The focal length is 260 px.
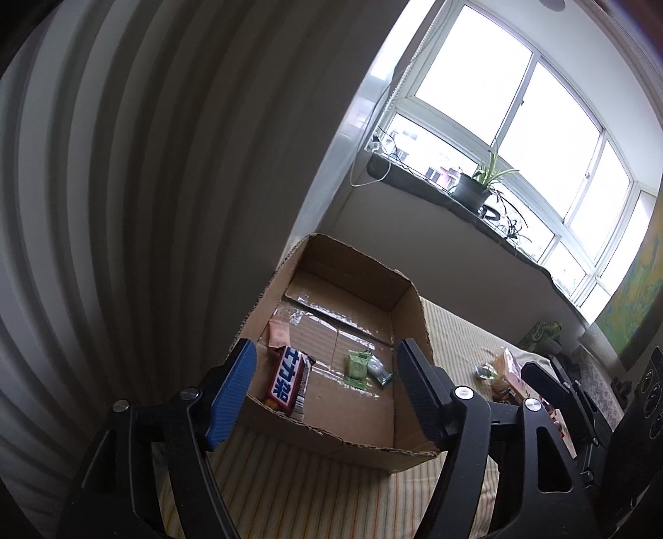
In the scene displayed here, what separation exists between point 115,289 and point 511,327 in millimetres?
1327

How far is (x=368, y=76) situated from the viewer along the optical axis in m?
0.150

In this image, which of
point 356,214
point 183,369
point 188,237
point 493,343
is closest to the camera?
point 188,237

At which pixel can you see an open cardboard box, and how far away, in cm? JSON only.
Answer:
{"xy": [409, 315], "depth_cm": 31.9}

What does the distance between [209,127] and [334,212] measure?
27.22 inches

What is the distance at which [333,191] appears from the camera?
607mm

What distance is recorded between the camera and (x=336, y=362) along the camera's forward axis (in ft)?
0.839

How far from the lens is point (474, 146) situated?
1.257 metres

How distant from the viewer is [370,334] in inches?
12.45

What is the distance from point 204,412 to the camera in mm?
67

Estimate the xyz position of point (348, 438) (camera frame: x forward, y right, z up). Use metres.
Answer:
(0.187, 0.019, -0.138)

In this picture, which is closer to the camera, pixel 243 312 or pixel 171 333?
pixel 243 312

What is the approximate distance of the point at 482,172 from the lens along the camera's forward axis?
0.795 m

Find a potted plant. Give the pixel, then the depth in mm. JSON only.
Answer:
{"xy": [472, 188], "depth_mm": 797}

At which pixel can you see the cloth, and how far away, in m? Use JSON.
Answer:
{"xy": [315, 492], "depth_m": 0.138}

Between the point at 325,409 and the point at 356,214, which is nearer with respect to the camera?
the point at 325,409

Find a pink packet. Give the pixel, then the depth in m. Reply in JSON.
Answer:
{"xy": [279, 331], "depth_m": 0.251}

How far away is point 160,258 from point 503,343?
2.259 ft

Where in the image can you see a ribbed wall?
(103, 207)

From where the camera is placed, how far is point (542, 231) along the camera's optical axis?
55.36 inches

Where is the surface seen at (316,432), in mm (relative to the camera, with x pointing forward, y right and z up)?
(124, -5, -87)

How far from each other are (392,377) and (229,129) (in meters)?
0.297
